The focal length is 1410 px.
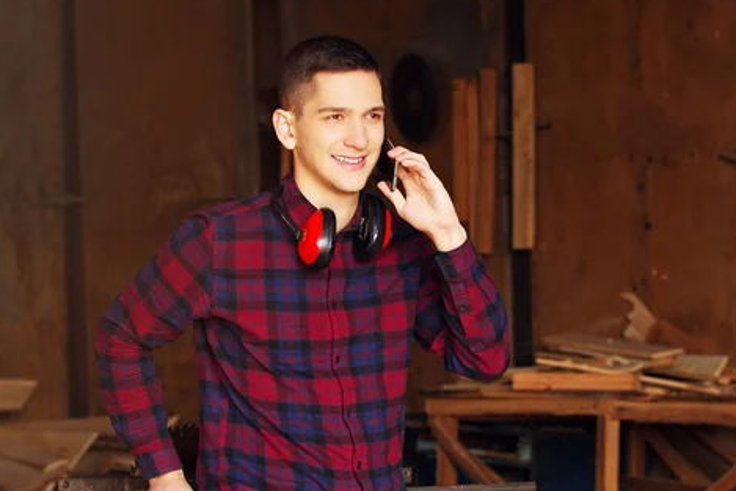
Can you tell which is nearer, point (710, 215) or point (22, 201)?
point (710, 215)

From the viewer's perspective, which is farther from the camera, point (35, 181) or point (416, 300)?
point (35, 181)

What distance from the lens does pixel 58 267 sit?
9.97m

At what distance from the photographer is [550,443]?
7977mm

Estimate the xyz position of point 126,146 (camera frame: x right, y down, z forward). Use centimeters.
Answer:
(-166, -68, 968)

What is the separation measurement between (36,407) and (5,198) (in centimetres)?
154

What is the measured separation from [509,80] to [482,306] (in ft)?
17.2

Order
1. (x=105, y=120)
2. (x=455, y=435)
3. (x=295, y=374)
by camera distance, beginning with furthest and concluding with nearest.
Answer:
1. (x=105, y=120)
2. (x=455, y=435)
3. (x=295, y=374)

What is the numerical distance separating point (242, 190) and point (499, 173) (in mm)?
1801

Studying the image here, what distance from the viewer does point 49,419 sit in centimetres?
968

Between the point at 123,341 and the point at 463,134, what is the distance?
529 cm

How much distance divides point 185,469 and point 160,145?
19.2ft

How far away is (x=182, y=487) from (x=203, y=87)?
633 centimetres

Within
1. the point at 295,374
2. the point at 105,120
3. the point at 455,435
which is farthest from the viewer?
the point at 105,120

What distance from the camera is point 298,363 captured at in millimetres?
3312

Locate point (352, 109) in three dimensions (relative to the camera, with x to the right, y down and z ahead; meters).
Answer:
(-0.04, -0.32, 3.36)

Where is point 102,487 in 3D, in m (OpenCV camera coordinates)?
(-0.74, 0.67, 3.91)

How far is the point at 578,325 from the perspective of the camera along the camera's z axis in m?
8.23

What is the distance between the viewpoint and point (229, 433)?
3296mm

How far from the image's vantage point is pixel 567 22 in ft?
27.1

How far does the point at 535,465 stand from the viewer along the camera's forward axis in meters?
7.99

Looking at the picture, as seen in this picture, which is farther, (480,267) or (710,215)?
(710,215)

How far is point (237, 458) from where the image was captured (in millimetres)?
3266
